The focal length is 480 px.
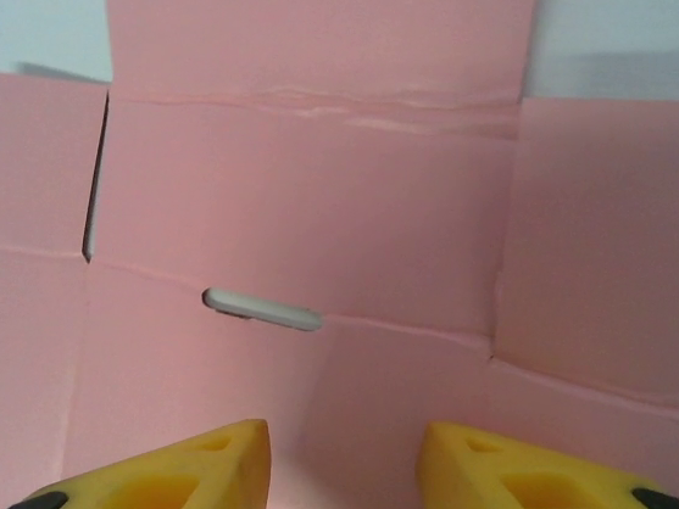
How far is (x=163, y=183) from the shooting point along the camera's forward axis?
103mm

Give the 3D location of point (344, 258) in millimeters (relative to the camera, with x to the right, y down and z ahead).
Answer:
(1, 1, 87)

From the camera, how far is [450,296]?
0.08 m

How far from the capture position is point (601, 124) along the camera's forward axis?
0.235 ft

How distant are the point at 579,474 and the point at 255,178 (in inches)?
2.95

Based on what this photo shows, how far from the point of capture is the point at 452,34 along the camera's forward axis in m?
0.08

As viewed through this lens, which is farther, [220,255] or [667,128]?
[220,255]

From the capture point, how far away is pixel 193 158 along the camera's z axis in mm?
100

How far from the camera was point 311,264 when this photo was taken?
0.292ft

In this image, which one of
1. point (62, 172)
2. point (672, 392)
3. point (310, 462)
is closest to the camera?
point (672, 392)

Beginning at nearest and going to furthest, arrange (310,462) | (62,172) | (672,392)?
(672,392) → (310,462) → (62,172)

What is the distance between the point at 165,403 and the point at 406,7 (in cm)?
9.2

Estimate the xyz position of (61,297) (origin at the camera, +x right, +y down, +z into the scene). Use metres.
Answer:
(-0.065, 0.010, 0.114)

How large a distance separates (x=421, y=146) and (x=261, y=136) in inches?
1.26

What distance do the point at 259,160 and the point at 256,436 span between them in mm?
51

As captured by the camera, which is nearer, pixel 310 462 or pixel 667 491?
pixel 667 491

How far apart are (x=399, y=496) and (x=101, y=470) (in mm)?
49

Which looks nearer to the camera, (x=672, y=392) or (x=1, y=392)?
(x=672, y=392)

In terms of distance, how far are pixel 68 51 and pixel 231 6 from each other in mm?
57

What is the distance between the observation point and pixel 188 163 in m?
0.10

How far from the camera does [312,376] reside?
89mm

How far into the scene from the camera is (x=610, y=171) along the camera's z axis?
7.1 centimetres

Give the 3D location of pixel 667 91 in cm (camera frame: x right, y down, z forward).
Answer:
(5.5, -2.7, 7.7)
